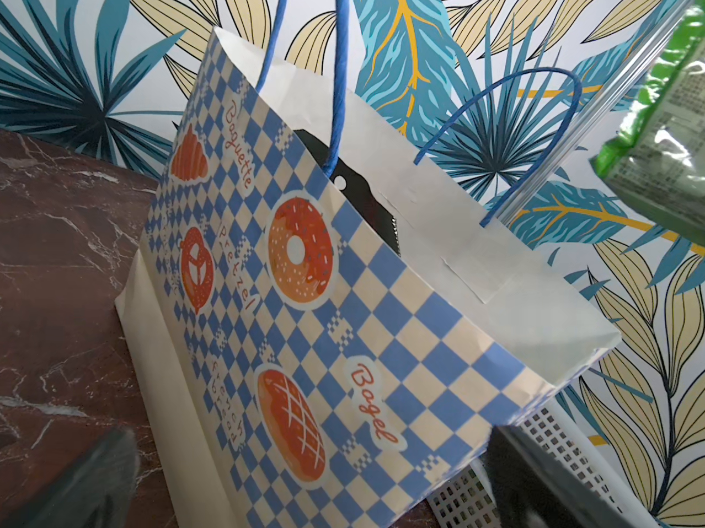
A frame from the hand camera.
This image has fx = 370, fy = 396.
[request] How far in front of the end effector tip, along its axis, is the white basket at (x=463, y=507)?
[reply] roughly 0.144 m
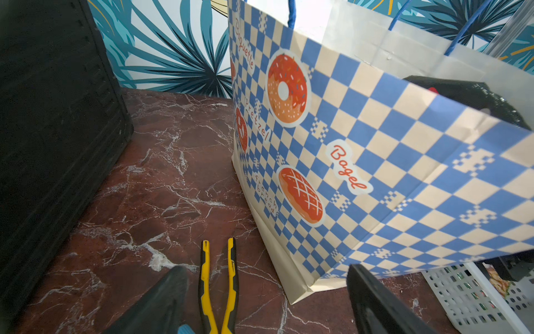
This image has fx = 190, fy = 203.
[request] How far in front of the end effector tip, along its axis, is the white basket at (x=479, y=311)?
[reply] roughly 0.071 m
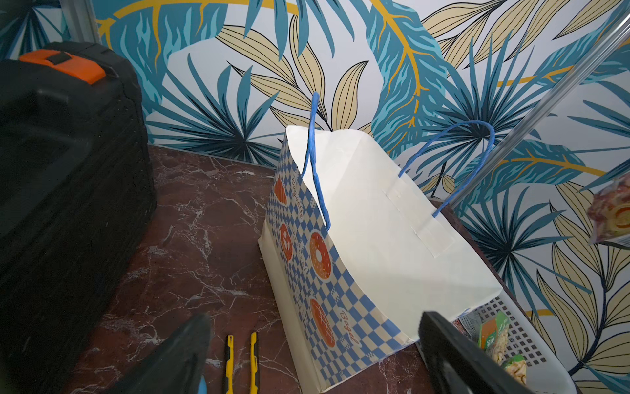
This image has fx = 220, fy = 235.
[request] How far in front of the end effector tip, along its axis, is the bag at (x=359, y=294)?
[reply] roughly 0.068 m
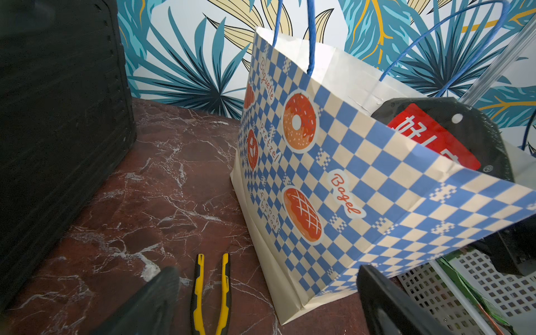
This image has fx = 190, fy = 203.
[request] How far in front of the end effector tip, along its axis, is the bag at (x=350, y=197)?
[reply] roughly 0.044 m
